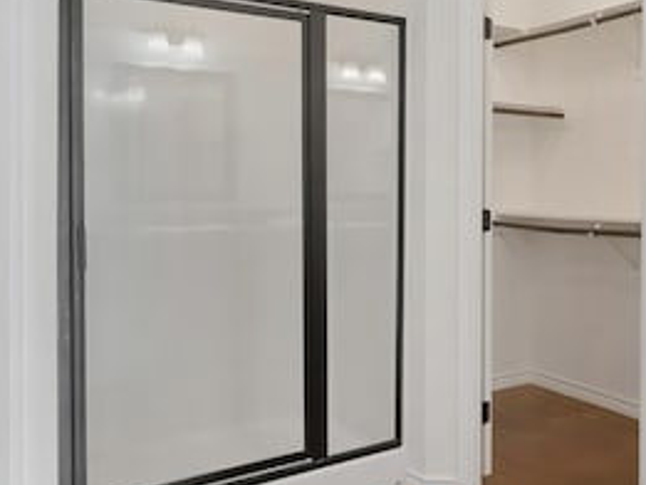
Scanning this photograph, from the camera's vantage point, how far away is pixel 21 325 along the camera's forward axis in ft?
6.56

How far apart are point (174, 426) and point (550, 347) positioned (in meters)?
2.22

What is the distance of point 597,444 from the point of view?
3.05m

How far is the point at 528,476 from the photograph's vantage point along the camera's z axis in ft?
9.14

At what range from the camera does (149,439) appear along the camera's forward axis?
250 cm

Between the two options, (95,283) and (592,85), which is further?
(592,85)

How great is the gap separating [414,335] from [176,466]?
3.01 feet

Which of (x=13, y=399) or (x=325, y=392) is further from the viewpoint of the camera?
(x=325, y=392)

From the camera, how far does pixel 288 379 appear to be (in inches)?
106

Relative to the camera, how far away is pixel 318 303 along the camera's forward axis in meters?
2.68

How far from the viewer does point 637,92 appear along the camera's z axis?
326 centimetres

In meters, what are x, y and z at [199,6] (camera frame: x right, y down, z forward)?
(-0.39, -0.80, 2.43)

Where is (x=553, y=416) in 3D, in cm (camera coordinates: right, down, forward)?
(119, 90, 346)

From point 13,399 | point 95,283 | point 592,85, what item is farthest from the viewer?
point 592,85

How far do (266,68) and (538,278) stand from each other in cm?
213

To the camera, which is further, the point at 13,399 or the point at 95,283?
the point at 95,283

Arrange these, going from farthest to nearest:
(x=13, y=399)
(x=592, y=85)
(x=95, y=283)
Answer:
(x=592, y=85) > (x=95, y=283) > (x=13, y=399)

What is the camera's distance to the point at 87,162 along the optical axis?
232 cm

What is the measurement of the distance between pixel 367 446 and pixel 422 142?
118 centimetres

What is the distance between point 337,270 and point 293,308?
0.21 metres

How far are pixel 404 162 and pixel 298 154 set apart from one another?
0.41 m

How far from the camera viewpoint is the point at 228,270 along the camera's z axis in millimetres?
2646

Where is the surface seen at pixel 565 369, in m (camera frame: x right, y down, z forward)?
(1.38, 0.73, 3.78)
